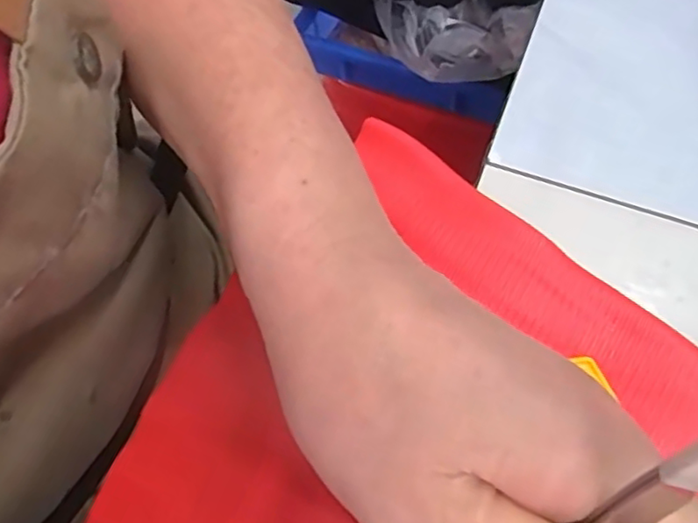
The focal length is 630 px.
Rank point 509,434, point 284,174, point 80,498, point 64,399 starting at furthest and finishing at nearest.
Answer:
1. point 80,498
2. point 64,399
3. point 284,174
4. point 509,434

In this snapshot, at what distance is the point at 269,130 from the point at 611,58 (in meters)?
0.200

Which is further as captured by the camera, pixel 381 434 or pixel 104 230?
pixel 104 230

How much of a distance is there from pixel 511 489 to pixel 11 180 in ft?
0.400

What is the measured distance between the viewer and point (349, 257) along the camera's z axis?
150 mm

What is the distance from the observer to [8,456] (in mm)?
236

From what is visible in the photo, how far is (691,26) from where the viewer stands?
0.987ft

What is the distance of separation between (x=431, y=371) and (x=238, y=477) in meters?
0.099

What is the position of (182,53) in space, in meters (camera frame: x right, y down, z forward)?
(-0.049, -0.062, 0.189)

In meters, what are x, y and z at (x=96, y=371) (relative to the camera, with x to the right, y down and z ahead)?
(-0.095, 0.042, 0.257)

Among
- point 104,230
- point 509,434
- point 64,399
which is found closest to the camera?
point 509,434

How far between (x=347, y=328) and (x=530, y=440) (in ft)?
0.146

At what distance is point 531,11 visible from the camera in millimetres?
480

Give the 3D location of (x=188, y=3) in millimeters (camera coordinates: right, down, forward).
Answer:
(-49, -79, 193)

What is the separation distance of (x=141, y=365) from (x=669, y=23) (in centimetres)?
30.2

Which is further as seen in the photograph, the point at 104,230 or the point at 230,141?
the point at 104,230

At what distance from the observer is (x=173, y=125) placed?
0.201 meters

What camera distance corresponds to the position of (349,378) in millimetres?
138

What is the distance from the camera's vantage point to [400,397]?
134 millimetres

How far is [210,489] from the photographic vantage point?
8.20 inches

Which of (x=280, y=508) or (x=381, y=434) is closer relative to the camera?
(x=381, y=434)

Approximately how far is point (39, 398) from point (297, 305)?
0.461 ft

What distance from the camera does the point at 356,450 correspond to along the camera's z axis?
5.37 inches
